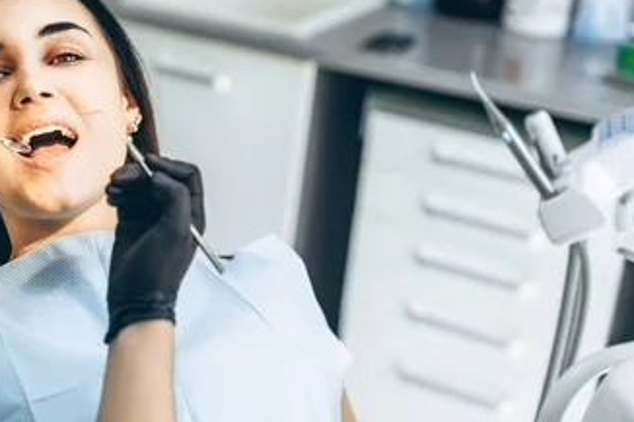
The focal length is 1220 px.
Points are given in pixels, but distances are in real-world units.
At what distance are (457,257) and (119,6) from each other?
85cm

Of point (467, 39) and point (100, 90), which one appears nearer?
point (100, 90)

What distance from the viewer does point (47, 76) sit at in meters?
1.23

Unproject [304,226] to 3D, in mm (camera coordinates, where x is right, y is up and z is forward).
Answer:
(-26, -32, 2494)

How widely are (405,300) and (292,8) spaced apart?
81 cm

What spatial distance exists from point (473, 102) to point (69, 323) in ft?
4.26

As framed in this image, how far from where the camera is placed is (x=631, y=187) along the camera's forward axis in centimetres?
140

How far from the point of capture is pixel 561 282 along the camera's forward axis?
2.26 metres

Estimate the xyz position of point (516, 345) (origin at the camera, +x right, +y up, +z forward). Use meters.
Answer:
(0.37, -0.25, 2.33)

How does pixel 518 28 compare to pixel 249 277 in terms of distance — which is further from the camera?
pixel 518 28

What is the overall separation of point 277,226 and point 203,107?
28cm

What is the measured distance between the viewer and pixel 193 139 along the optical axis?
95.1 inches

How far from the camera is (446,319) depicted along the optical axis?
7.78 ft

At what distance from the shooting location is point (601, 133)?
4.61ft

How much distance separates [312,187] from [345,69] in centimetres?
29

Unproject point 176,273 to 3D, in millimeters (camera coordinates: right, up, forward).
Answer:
(-120, -53, 1030)

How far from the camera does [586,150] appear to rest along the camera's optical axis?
4.58ft

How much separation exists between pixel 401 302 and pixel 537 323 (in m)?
0.27

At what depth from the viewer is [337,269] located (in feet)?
8.53

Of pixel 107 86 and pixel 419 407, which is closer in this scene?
pixel 107 86

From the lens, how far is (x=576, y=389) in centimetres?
125
